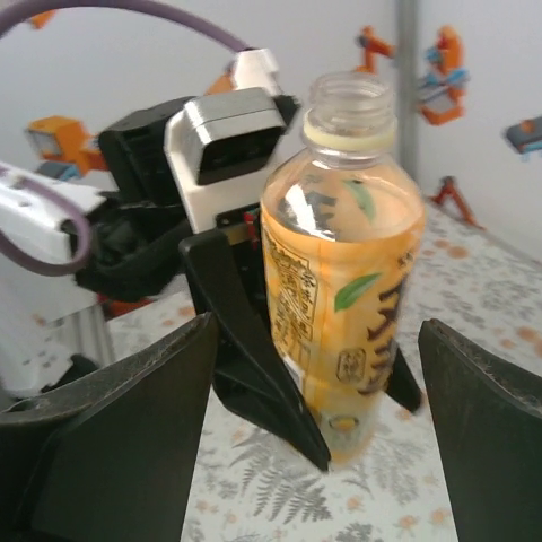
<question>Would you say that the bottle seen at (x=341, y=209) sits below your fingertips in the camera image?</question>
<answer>no</answer>
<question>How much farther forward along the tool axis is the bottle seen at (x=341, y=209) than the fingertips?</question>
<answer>about 3 centimetres</answer>
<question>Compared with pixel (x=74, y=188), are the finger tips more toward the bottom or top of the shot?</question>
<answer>bottom</answer>
